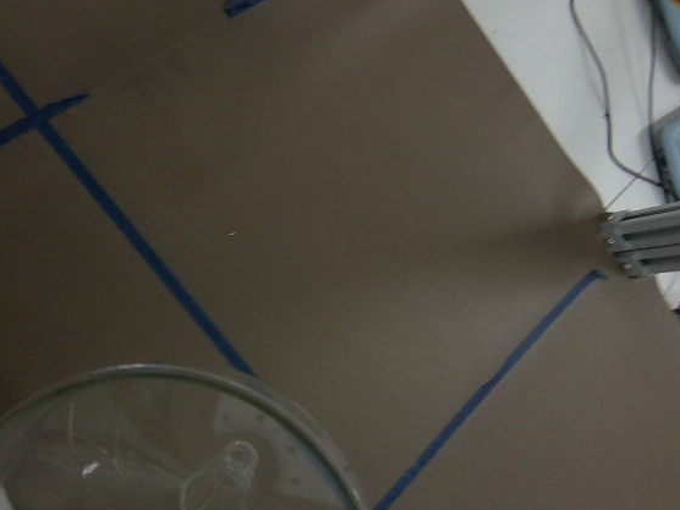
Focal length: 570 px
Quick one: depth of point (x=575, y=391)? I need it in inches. 21.1 inches
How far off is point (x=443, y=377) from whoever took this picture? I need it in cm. 49.4 centimetres
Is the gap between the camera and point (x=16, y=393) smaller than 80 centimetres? Yes
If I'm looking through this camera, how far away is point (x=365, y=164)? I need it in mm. 493 millimetres
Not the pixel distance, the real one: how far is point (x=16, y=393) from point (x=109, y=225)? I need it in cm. 13.2 centimetres
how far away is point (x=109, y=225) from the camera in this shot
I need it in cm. 42.0 centimetres
